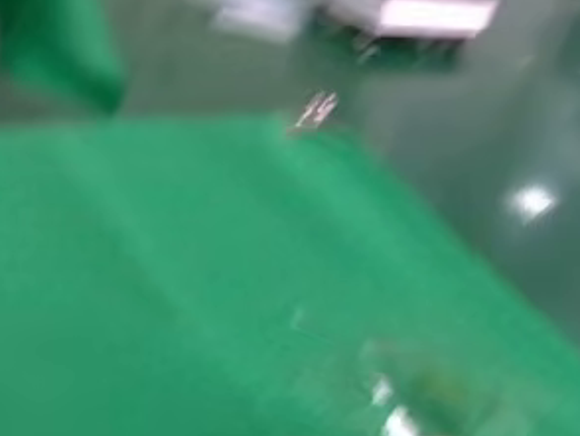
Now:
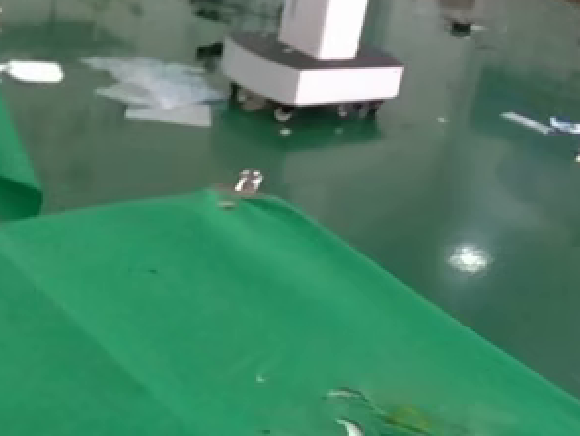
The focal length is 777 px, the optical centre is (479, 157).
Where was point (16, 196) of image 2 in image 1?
[97, 91]
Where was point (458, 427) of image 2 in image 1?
[490, 398]
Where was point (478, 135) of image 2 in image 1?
[559, 82]
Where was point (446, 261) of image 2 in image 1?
[506, 208]
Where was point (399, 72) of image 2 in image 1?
[488, 8]
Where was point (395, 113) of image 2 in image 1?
[478, 50]
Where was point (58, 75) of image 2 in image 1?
out of view
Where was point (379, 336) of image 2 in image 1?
[423, 293]
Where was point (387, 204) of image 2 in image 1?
[458, 139]
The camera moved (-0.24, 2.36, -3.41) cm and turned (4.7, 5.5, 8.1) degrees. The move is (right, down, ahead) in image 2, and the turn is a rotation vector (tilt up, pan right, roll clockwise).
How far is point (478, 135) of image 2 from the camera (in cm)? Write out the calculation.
Same point in image 1: (559, 82)
Lens distortion: small
Corrected for the turn = (559, 82) rotated by (-4.7, -5.5, -8.1) degrees = (477, 141)
Parallax in y = 141 - 135 = 6 px, too small to triangulate
Depth ≈ 353.9 cm
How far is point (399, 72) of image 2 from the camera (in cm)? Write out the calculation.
Same point in image 1: (488, 8)
Lens distortion: small
Corrected for the turn = (488, 8) rotated by (-4.7, -5.5, -8.1) degrees = (397, 78)
Parallax in y = 78 - 72 = 6 px, too small to triangulate
Depth ≈ 326.8 cm
